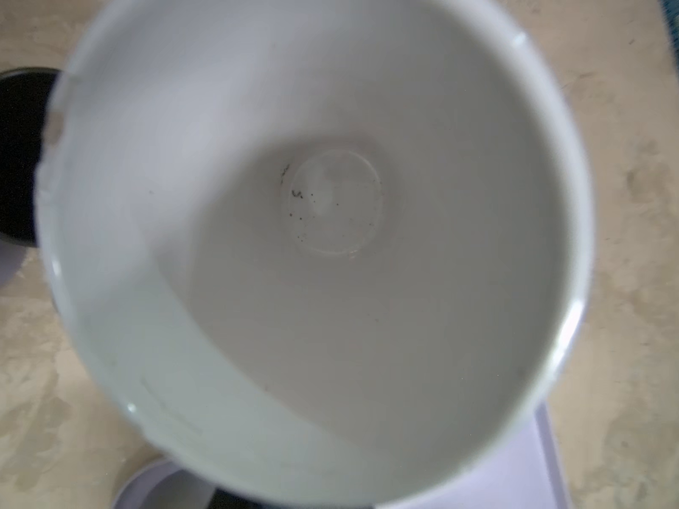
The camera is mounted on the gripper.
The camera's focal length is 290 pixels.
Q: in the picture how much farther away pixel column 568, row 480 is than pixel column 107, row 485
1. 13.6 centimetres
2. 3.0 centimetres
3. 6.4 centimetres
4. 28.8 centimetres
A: 1
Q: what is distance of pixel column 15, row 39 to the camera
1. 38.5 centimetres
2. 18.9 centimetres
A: 2
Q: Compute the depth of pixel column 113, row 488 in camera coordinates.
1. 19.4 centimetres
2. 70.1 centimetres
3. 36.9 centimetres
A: 1
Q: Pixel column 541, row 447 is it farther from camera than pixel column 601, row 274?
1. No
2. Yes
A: 1
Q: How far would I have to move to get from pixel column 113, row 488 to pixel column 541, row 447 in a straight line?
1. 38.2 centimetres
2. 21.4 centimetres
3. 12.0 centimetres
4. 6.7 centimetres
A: 1
